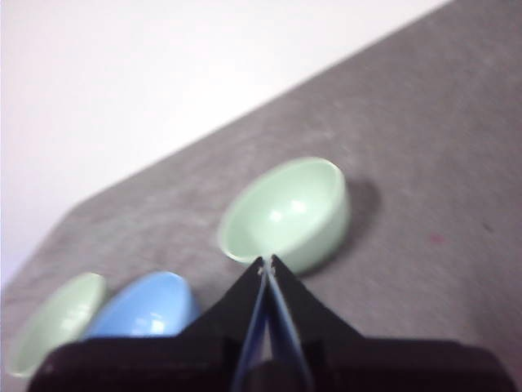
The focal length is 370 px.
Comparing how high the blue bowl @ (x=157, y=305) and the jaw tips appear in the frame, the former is lower.
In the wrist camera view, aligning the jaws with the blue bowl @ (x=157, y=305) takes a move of 121 mm left and 189 mm down.
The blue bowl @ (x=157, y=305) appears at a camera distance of 408 mm.
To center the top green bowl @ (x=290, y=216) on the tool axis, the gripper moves 27 mm right and 101 mm down.
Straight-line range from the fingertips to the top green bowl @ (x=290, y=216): 285 mm.
